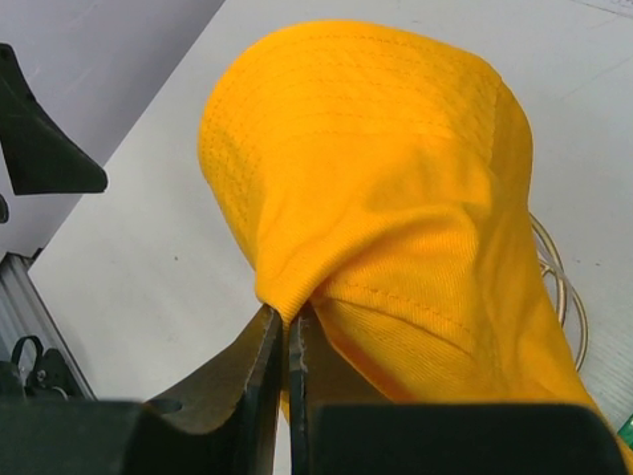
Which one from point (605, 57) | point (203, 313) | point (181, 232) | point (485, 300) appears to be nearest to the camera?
point (485, 300)

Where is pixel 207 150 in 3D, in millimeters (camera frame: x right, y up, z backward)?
(-37, 30, -180)

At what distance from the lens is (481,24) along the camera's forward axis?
576 mm

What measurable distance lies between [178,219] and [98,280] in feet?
0.53

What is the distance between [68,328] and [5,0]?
0.45 metres

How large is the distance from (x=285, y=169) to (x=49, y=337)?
28.90 inches

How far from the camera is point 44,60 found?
72.8 centimetres

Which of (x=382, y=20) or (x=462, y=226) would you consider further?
(x=382, y=20)

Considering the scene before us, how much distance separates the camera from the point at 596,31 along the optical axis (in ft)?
1.67

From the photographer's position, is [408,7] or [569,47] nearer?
[569,47]

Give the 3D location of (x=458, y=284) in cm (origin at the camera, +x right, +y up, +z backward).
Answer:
(3.9, -1.3, -14.2)

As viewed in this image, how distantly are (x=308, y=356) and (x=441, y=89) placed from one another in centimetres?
11.3

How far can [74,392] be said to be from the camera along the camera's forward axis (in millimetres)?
684

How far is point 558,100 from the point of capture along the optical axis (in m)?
0.51

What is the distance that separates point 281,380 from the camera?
8.8cm

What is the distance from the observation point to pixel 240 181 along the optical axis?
0.17 metres

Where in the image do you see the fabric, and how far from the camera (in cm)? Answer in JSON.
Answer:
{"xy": [377, 190], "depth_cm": 15.1}

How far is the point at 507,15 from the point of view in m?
0.56
